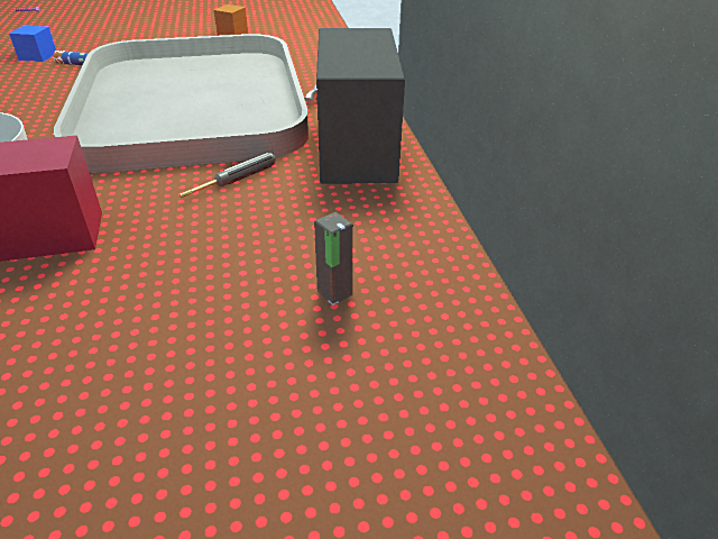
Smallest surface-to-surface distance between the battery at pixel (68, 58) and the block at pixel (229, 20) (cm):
16.0
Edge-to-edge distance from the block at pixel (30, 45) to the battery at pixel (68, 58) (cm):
1.9
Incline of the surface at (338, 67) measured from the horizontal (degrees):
0
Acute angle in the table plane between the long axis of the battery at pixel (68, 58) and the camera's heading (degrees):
80
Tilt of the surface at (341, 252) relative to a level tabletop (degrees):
90
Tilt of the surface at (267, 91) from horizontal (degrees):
0
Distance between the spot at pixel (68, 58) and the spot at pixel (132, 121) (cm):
19.7
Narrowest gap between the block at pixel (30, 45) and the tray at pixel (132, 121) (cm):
8.1
